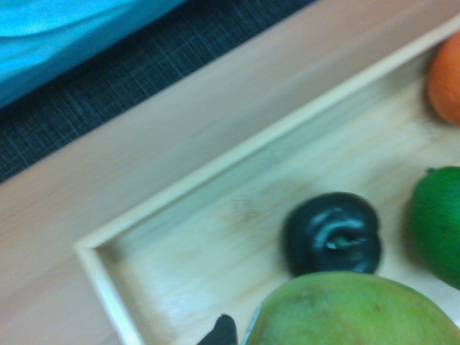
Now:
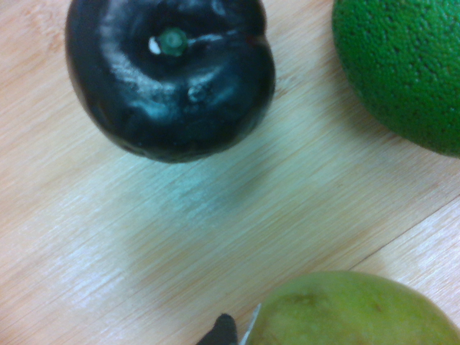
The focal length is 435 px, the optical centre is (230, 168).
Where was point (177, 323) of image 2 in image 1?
out of view
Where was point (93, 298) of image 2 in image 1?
out of view
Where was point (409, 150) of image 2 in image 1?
out of view
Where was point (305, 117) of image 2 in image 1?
[424, 278]
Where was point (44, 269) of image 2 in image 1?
out of view
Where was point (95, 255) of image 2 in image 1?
out of view
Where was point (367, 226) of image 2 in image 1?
out of view
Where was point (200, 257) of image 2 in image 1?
out of view
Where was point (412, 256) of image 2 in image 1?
out of view
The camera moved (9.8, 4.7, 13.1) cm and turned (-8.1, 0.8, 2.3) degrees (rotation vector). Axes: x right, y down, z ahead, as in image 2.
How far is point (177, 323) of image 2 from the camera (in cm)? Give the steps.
In image 1: out of view, so can't triangulate
Depth by eye ≈ 17.3 cm
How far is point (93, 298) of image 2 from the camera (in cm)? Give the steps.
In image 1: out of view, so can't triangulate
Depth by eye ≈ 17.1 cm
